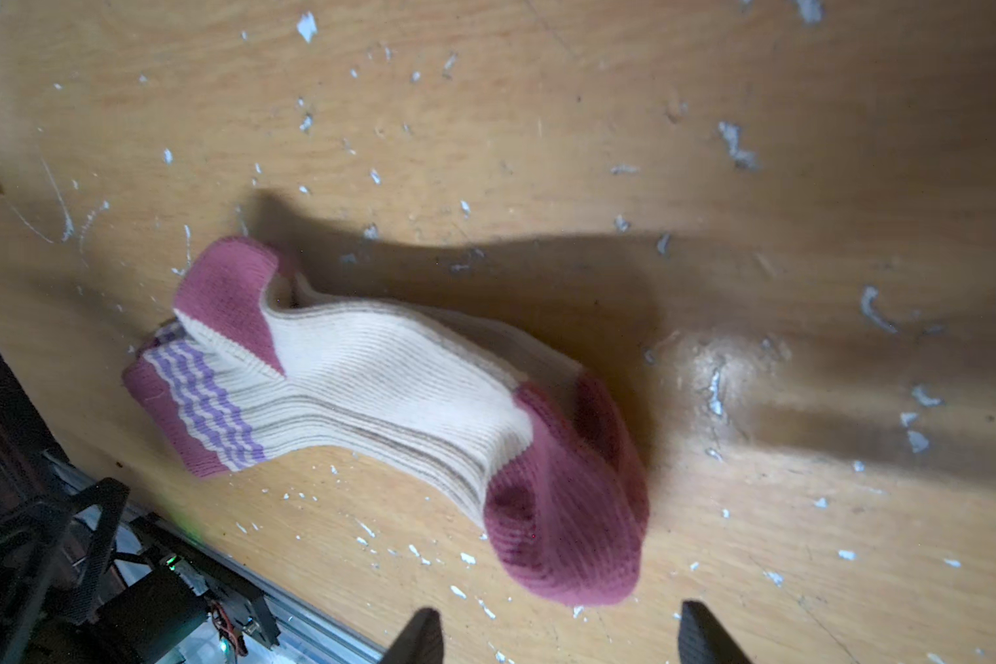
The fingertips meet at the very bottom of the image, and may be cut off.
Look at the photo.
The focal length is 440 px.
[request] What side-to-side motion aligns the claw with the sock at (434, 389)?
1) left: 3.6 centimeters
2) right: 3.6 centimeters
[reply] 1)
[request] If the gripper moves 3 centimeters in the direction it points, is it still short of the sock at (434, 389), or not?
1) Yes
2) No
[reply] 1)
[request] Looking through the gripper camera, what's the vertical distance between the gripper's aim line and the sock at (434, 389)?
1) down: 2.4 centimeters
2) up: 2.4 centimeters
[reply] 2)
